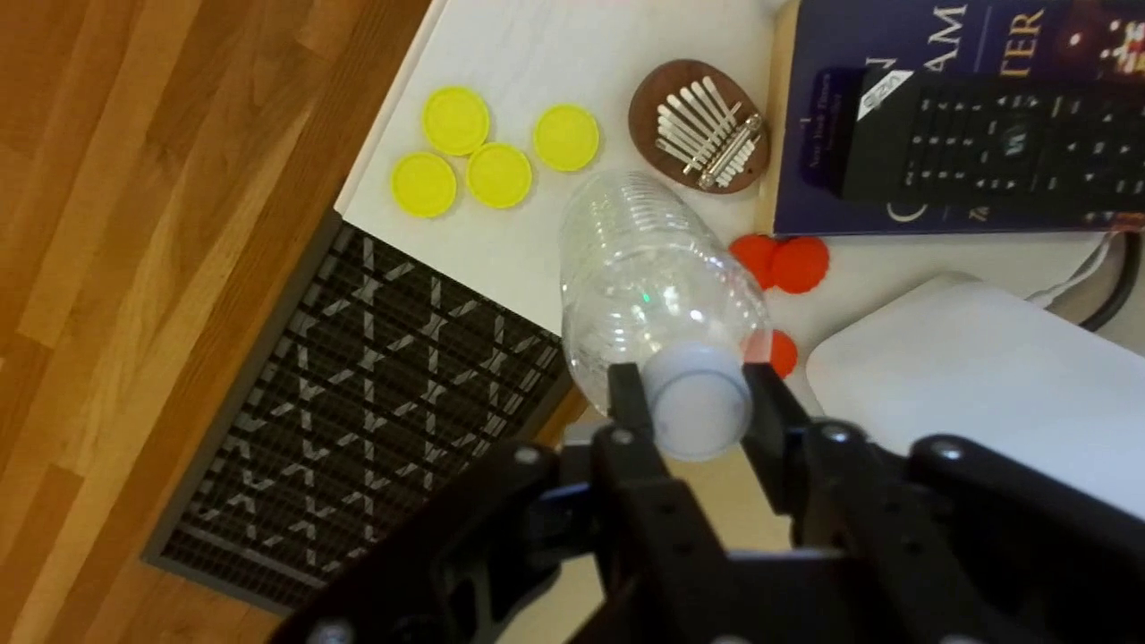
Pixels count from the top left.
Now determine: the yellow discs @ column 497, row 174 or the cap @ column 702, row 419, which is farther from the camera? the yellow discs
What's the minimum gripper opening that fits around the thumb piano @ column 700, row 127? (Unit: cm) 5.0 centimeters
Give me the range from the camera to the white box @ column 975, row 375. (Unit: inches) 10.9 inches
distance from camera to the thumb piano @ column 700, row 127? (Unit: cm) 29.9 centimeters
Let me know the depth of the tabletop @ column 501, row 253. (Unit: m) 0.338 meters
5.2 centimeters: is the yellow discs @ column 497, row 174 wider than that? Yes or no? no
